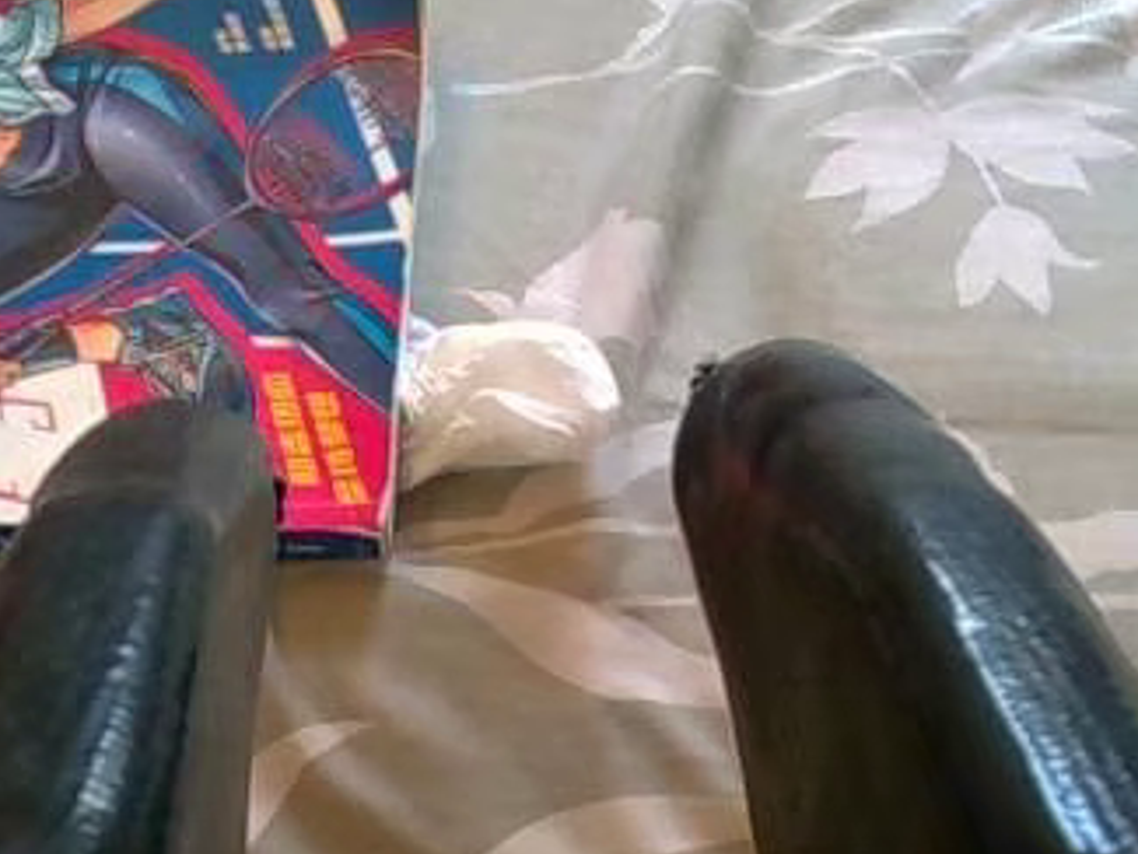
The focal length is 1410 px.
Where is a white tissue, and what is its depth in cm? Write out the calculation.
Location: (519, 390)
Opposite edges: (404, 404), (618, 404)
Span in the image = 618 - 404 = 214 px
Real span ≈ 4.3 cm
Distance from the camera = focal length × real span / span in the image = 1410 × 4.3 / 214 = 28.3 cm
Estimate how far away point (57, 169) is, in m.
0.322
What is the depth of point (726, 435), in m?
0.091
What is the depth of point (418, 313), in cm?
31.4
